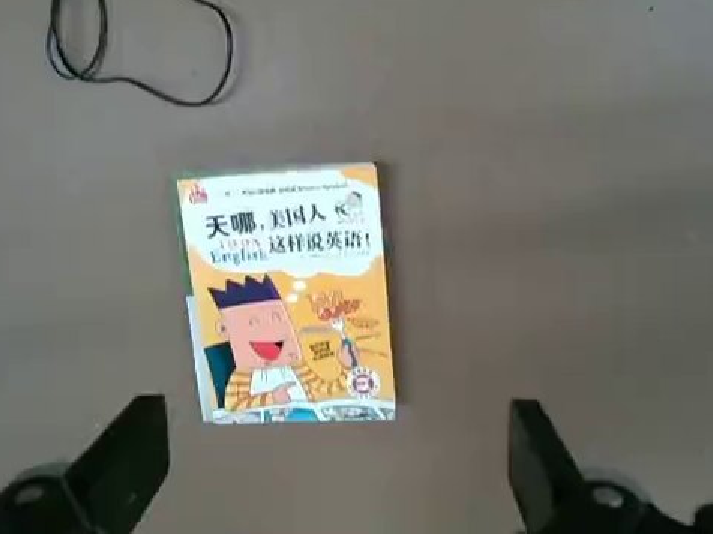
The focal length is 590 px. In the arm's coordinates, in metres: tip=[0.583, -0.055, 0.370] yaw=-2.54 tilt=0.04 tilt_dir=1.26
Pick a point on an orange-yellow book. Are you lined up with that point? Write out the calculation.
Orange-yellow book: at (287, 306)
Where the gripper would land: (384, 209)
Error right in the image ≈ -0.089 m
Error up in the image ≈ -0.087 m
Image right, in the arm's axes = (cos(yaw), sin(yaw)) = (cos(-2.54), sin(-2.54)) = (-0.824, -0.566)
Image up, in the arm's axes = (-sin(yaw), cos(yaw)) = (0.566, -0.824)
Move = error right * image right + error up * image up = -0.089 * (-0.824, -0.566) + (-0.087) * (0.566, -0.824) = (0.024, 0.122) m
New position = tip + move = (0.583, -0.055) + (0.024, 0.122) = (0.607, 0.067) m
Length of the move = sqrt(0.024^2 + 0.122^2) = 0.124 m
Lined up (within 0.02 m)? 0.124 >= 0.02, so no
